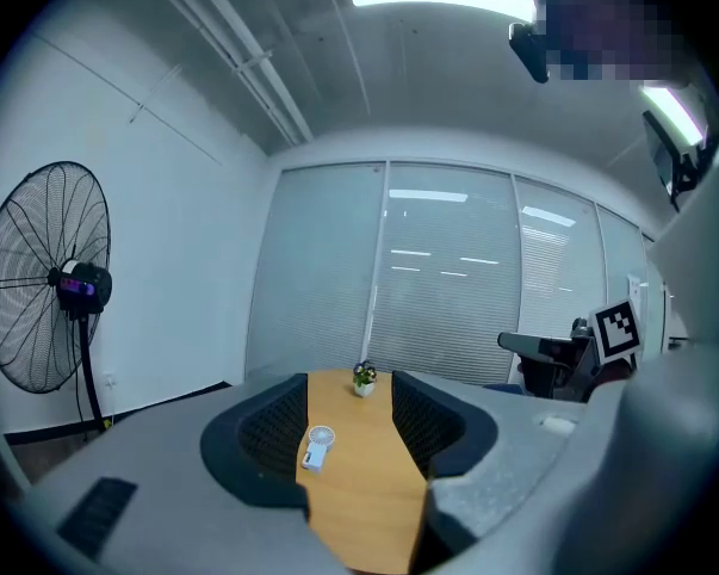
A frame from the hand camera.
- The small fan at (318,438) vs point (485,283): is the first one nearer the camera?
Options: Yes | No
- Yes
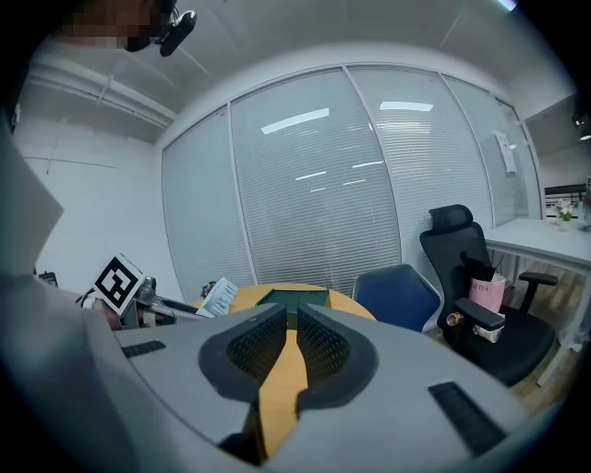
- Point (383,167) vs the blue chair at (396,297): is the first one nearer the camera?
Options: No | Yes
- No
